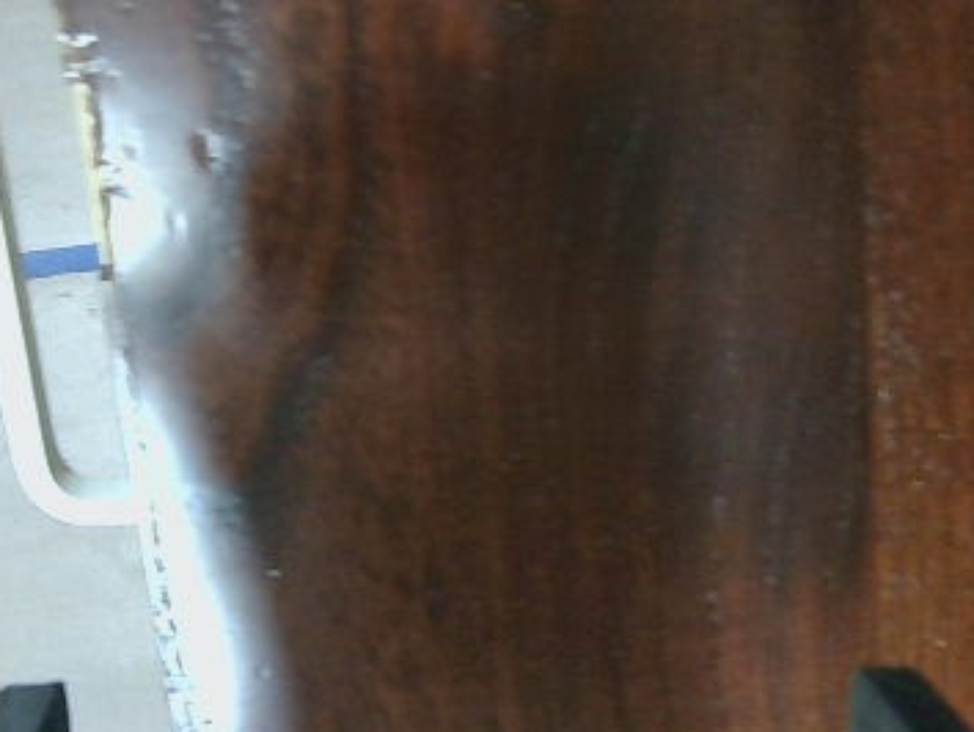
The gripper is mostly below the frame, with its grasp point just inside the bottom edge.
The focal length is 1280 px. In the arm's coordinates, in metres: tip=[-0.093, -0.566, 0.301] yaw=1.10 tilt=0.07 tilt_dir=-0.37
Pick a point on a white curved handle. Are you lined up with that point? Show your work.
White curved handle: pixel (83, 502)
Spot straight below the gripper: (413, 448)
Gap right in the image ≈ -0.078 m
Gap up in the image ≈ -0.032 m
Image right, in the arm's axes = (cos(yaw), sin(yaw)) = (cos(1.10), sin(1.10)) = (0.454, 0.891)
Image up, in the arm's axes = (-sin(yaw), cos(yaw)) = (-0.891, 0.454)
Move = gap right × image right + gap up × image up = -0.078 × (0.454, 0.891) + (-0.032) × (-0.891, 0.454) = (-0.007, -0.084) m
Target = tip + move = (-0.093, -0.566) + (-0.007, -0.084) = (-0.100, -0.650) m
Length of the move = √((-0.007)² + (-0.084)²) = 0.084 m
Lined up (within 0.02 m)? 0.084 ≥ 0.02, so no
